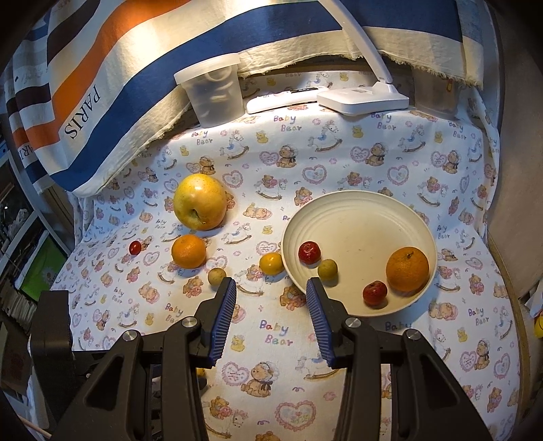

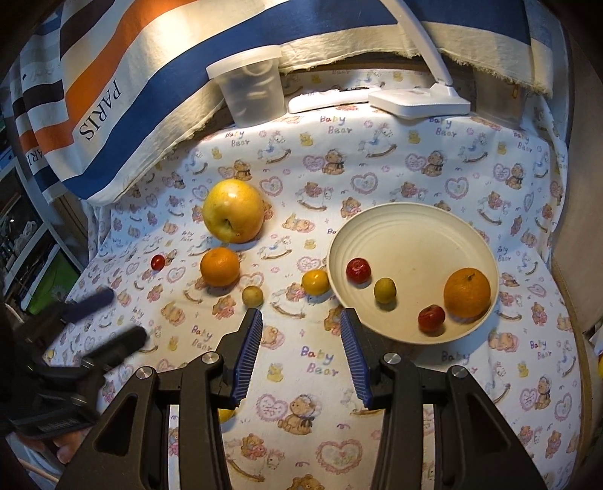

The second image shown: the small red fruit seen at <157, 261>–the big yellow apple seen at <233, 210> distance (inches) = 6.4
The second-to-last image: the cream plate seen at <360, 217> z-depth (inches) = 11.0
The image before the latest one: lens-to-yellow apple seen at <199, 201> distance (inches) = 11.2
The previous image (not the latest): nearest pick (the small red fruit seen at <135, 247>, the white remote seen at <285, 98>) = white remote
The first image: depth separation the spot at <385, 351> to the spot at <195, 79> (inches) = 6.4
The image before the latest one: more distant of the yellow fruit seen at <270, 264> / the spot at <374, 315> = yellow fruit seen at <270, 264>
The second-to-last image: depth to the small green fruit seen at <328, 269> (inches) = 8.4
